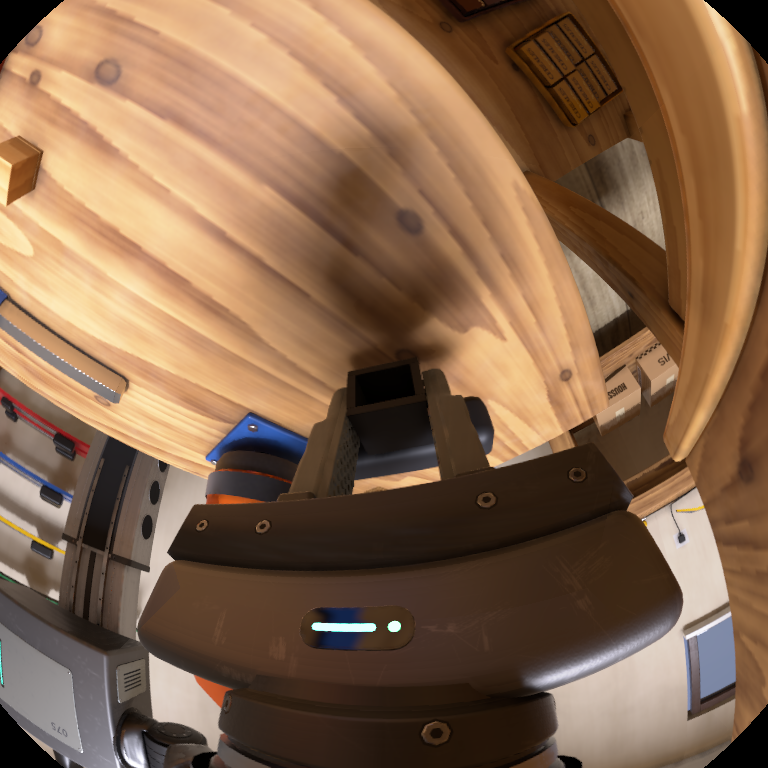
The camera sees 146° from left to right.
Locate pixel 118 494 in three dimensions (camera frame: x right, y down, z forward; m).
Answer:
(-0.600, 0.250, 0.460)

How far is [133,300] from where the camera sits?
165mm

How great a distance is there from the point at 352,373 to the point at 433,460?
62mm

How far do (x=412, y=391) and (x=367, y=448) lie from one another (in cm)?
3.6

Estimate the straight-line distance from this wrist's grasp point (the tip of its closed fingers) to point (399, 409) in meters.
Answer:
0.029

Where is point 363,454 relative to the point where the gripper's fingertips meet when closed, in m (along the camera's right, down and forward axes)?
(-0.014, 0.031, 0.001)

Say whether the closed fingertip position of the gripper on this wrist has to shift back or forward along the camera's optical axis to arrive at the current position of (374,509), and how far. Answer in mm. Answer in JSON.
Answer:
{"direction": "back", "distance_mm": 92}

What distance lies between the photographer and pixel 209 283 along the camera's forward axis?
0.169 metres

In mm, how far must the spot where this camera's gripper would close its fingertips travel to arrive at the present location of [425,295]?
80

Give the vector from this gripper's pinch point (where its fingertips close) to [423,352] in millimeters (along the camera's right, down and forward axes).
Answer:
(27, -30, 81)

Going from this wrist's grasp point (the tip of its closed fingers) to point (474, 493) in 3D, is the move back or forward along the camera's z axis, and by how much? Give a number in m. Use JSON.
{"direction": "back", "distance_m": 0.095}

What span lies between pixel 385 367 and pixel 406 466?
5.5 centimetres

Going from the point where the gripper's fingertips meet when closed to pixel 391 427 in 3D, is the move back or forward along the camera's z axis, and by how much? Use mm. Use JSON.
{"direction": "back", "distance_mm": 20}

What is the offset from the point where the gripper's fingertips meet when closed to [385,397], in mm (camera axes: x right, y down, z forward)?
(-3, 1, 0)

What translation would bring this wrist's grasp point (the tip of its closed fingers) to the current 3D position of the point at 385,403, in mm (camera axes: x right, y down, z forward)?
(-3, 2, -28)

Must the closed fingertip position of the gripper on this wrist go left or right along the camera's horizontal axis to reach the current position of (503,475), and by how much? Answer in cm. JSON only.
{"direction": "right", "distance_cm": 2.2}

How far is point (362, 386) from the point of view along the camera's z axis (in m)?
0.146

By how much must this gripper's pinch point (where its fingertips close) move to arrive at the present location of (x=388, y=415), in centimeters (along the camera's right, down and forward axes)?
(-0.2, 0.7, -2.6)

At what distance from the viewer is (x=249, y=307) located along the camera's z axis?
188 millimetres

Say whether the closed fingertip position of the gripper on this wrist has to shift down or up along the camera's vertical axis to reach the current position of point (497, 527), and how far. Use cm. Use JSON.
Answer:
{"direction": "down", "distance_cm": 2.1}
